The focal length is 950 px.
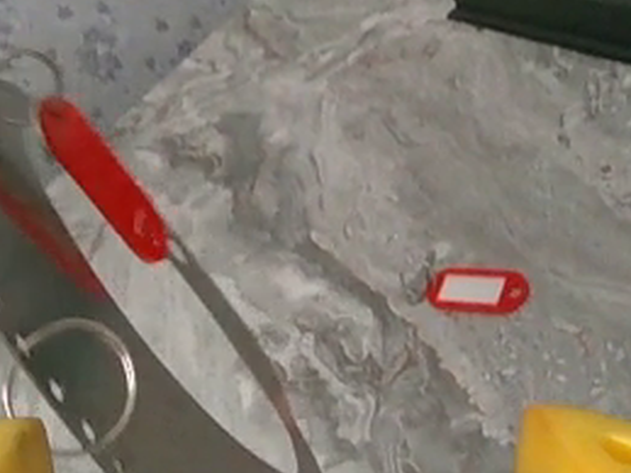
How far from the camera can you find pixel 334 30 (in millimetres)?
660

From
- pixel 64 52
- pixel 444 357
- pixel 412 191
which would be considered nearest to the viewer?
pixel 444 357

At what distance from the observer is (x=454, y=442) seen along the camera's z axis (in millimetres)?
393

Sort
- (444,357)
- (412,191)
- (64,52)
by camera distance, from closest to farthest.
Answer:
(444,357) → (412,191) → (64,52)

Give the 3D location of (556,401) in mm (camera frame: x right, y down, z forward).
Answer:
(92, 62, 381)

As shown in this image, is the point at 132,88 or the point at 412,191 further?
the point at 132,88

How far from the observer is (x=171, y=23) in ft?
2.612

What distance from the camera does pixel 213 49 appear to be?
73.7cm

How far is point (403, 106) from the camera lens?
0.559 meters

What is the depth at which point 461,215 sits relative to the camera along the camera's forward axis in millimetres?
474

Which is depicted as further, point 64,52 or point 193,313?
point 64,52

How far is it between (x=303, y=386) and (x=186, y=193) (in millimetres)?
203

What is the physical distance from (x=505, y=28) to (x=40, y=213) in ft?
1.366

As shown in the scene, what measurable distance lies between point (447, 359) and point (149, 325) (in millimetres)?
193

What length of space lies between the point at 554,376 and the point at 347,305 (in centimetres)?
11.7

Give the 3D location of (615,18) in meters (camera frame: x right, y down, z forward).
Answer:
(0.147, -0.107, 0.464)

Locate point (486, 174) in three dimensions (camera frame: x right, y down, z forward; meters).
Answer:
(0.085, -0.032, 0.484)

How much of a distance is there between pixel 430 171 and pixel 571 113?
0.257 ft

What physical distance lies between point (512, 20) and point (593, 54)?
62mm

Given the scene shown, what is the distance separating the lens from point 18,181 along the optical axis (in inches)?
7.12

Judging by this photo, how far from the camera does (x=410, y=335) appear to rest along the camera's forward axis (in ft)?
1.447

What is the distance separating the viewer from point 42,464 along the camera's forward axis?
0.308 feet
